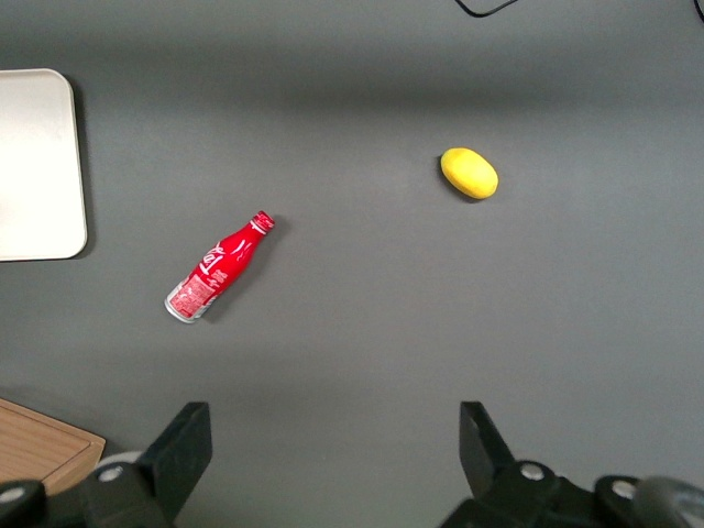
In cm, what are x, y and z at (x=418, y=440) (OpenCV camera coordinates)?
(8.6, 25.9, 63.0)

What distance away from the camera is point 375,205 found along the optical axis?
0.583 metres

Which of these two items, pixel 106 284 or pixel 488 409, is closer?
pixel 106 284

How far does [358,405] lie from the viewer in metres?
0.620

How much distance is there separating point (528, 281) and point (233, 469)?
49.6cm

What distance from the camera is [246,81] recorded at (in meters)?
0.562

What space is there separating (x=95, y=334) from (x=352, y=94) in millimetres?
476

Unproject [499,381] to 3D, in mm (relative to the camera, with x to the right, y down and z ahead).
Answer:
(199, 170, 617)

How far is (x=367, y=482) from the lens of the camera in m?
0.637

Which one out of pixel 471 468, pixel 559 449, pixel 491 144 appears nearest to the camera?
pixel 471 468

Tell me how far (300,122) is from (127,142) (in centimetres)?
22.8

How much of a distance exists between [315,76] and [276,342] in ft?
1.178

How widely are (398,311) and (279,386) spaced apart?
7.81 inches

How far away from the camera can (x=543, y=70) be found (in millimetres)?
565

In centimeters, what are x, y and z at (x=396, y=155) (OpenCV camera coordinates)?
(5.0, -13.9, 57.6)

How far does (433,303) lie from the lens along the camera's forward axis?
600 mm

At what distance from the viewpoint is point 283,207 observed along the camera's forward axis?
58.3 centimetres

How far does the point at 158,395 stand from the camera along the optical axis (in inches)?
24.21

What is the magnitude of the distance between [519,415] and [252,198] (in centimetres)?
48.2

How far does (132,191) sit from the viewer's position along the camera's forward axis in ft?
1.900

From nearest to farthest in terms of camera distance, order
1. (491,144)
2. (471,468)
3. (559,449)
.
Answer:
(471,468) → (491,144) → (559,449)

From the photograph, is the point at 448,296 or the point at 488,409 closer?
the point at 448,296
